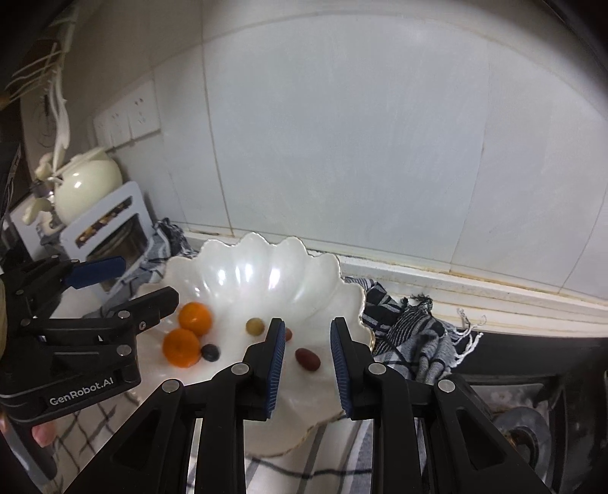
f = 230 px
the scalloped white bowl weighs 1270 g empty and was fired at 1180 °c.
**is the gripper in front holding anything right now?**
no, its jaws are open and there's nothing gripped between them.

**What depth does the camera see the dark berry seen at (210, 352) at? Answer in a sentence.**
The depth of the dark berry seen at (210, 352) is 0.239 m.

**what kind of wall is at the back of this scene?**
it's a pale tiled wall with visible grout lines.

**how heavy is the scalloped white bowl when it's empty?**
1270 g

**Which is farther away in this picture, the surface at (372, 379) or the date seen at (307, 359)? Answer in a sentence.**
Between the surface at (372, 379) and the date seen at (307, 359), the greater distance from the camera belongs to the date seen at (307, 359).

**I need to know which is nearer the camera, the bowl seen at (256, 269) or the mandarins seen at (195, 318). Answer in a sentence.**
In the comparison between the bowl seen at (256, 269) and the mandarins seen at (195, 318), the closer to the camera is the mandarins.

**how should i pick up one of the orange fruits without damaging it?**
close the jaws gently around its middle and use just enough force to lift it, so the skin doesn't get squashed.

